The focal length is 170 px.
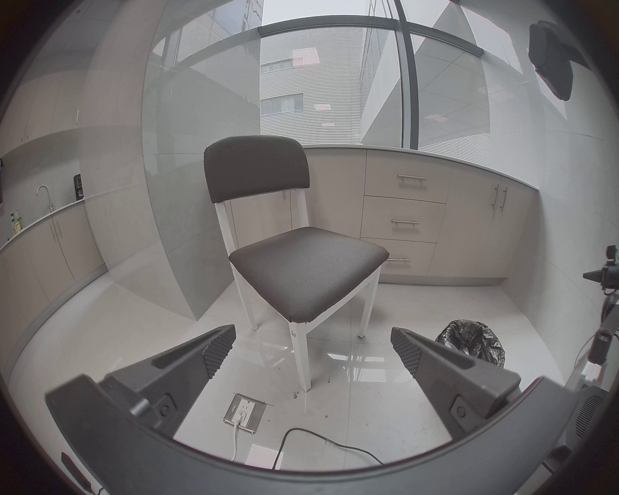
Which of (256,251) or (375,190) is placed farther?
(375,190)

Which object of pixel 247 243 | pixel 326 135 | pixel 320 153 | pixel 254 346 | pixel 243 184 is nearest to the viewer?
pixel 243 184

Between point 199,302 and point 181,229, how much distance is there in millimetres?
393

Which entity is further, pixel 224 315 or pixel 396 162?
pixel 224 315

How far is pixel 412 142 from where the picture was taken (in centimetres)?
94.8

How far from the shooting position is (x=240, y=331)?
0.719 meters

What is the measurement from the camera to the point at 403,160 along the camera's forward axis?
2.189 ft

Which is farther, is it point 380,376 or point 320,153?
point 320,153

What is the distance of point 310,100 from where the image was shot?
1.042 metres

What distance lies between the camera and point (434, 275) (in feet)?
2.925

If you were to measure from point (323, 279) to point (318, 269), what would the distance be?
40 millimetres

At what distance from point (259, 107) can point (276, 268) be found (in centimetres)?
147.3

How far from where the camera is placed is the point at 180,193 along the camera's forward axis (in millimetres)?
600

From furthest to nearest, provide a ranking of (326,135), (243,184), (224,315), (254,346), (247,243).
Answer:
(326,135) > (247,243) > (224,315) > (254,346) > (243,184)

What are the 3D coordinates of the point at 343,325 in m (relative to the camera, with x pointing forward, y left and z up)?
(0.762, -0.164, -0.376)

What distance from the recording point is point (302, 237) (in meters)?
0.587

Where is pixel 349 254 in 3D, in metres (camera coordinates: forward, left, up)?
(0.453, -0.111, -0.017)

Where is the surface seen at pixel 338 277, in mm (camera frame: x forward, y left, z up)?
(360, -64, -64)

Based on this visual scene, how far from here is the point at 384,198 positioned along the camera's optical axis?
2.518 feet

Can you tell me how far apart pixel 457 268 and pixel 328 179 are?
3.172 feet

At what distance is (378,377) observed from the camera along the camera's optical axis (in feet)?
1.678

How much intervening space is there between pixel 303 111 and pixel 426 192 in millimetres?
1092

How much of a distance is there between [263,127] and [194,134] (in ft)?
2.580
